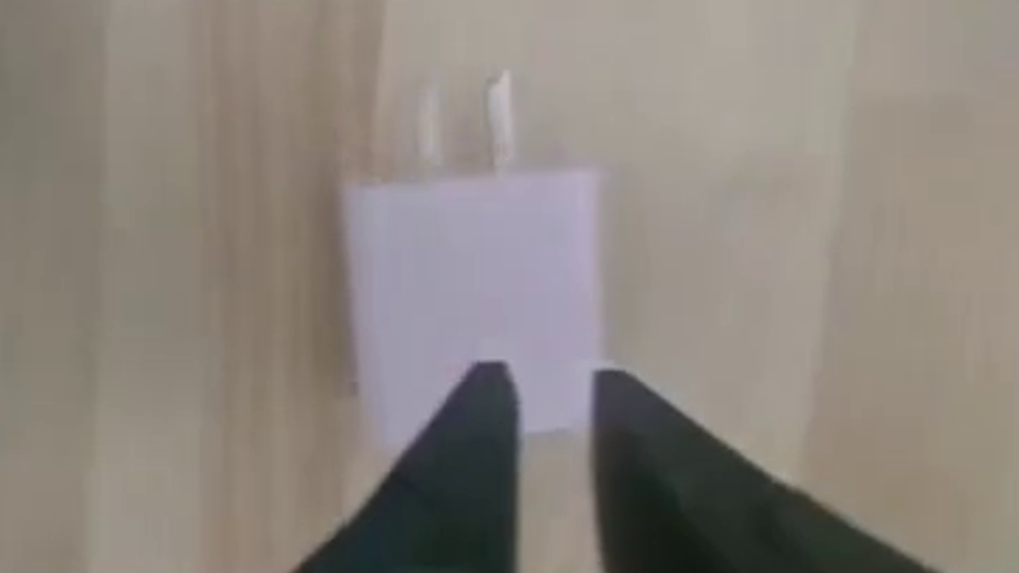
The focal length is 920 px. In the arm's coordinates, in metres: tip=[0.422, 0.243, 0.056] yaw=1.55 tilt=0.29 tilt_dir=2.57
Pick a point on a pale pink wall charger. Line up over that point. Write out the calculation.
Pale pink wall charger: pixel (470, 245)
Spot straight below the gripper: (486, 319)
Offset right in the image ≈ -0.003 m
Offset up in the image ≈ 0.014 m
Image right, in the arm's axes = (cos(yaw), sin(yaw)) = (cos(1.55), sin(1.55)) = (0.021, 1.000)
Image up, in the arm's axes = (-sin(yaw), cos(yaw)) = (-1.000, 0.021)
Move = offset right · image right + offset up · image up = -0.003 · (0.021, 1.000) + 0.014 · (-1.000, 0.021) = (-0.014, -0.003) m
Target = tip + move = (0.422, 0.243) + (-0.014, -0.003) = (0.408, 0.240) m
Length of the move = √((-0.014)² + (-0.003)²) = 0.014 m
Already lined up (within 0.02 m)? 0.014 < 0.02, so yes
